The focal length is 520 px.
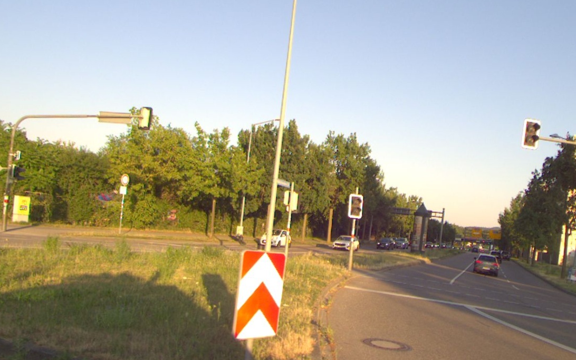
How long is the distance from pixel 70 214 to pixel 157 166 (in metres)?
6.42

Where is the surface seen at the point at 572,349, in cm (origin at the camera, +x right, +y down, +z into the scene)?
(526, 299, 888)

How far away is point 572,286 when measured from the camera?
101 feet

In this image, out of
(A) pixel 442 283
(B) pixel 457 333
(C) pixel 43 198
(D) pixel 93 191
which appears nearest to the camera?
(B) pixel 457 333

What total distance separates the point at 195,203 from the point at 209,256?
1240 inches

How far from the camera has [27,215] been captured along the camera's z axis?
3122cm

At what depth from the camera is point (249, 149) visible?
44829mm

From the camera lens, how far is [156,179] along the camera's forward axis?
41.7m

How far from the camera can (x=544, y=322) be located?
42.2ft

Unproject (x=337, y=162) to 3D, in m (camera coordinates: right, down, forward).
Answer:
(6.19, -2.06, 64.49)

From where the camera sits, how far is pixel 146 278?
34.4ft

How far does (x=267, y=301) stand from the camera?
185 inches

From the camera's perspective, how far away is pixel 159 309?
6.91 meters

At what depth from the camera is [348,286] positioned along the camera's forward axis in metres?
16.1

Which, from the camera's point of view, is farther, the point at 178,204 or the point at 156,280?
the point at 178,204

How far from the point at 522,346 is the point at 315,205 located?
4889cm

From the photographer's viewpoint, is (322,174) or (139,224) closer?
(139,224)

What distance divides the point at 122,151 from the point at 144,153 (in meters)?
1.87

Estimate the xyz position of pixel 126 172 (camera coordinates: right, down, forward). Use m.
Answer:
(-11.01, -0.39, 37.69)

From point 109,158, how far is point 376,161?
35.8 m

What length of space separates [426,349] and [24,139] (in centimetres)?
3449

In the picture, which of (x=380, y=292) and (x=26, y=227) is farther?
(x=26, y=227)

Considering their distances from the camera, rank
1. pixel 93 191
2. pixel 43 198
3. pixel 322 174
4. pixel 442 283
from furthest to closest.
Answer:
pixel 322 174 → pixel 93 191 → pixel 43 198 → pixel 442 283
